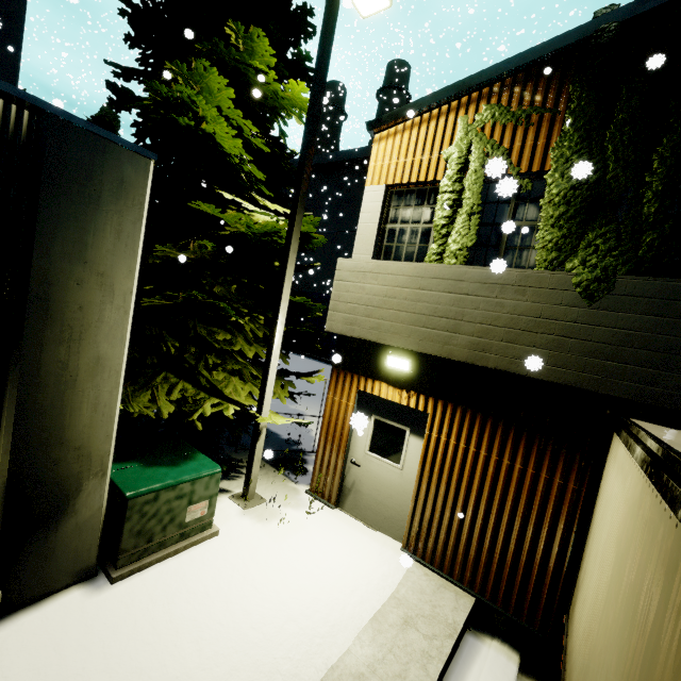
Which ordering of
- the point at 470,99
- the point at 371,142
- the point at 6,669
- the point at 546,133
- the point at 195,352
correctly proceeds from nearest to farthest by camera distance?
the point at 6,669, the point at 546,133, the point at 470,99, the point at 195,352, the point at 371,142

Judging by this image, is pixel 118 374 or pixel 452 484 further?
pixel 452 484

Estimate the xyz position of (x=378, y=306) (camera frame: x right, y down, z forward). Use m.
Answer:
(0.70, -0.62, 6.31)

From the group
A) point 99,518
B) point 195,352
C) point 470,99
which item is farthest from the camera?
point 195,352

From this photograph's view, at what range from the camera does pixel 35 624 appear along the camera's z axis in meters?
3.55

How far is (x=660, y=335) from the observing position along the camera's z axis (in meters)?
4.03

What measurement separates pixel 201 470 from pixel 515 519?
15.4 ft

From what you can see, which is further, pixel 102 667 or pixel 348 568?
pixel 348 568

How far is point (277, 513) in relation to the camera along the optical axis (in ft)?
20.4

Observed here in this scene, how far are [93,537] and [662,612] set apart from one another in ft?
17.3

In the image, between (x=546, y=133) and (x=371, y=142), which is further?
(x=371, y=142)

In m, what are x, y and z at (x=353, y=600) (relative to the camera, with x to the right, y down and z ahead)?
(0.18, 3.49, 4.57)

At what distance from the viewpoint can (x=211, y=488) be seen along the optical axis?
5184 millimetres

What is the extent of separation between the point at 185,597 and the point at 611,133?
802 cm

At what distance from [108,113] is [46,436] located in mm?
32701

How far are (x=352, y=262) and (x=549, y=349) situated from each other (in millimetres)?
3712

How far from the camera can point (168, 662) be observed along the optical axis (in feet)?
11.3

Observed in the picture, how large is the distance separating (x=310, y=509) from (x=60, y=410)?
4218 millimetres

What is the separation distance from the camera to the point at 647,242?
4211 millimetres

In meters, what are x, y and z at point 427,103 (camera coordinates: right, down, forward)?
(1.53, -4.18, 6.01)

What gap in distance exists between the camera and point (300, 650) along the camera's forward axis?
12.3 feet

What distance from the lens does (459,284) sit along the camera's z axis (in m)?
5.45

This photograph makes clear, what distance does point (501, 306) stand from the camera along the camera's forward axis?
199 inches
